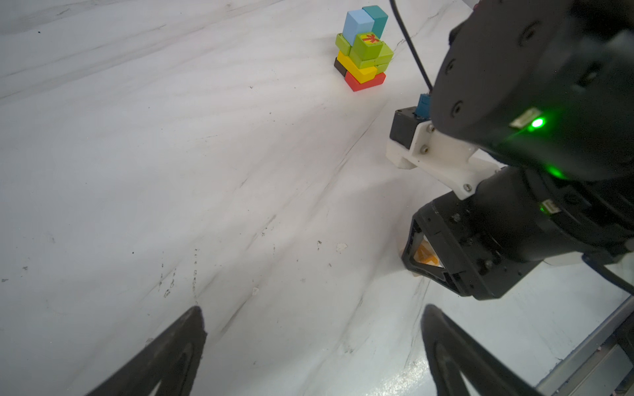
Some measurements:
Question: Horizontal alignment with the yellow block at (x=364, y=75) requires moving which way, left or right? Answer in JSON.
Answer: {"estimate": "right"}

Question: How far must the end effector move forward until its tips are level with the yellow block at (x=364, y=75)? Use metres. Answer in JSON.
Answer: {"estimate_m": 0.308}

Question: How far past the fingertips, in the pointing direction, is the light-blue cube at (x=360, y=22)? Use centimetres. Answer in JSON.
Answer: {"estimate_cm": 30.6}

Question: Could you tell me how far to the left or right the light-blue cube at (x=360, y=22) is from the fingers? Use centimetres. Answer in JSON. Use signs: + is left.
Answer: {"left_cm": -6.7}

